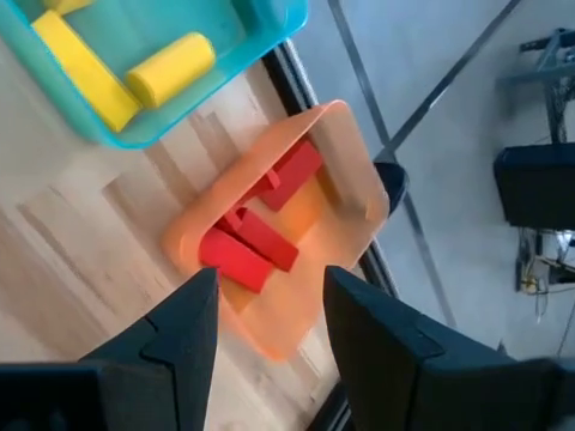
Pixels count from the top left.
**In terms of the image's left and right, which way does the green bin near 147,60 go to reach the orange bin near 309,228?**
right

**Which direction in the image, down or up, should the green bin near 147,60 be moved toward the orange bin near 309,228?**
down

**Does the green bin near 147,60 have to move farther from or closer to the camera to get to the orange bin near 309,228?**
farther

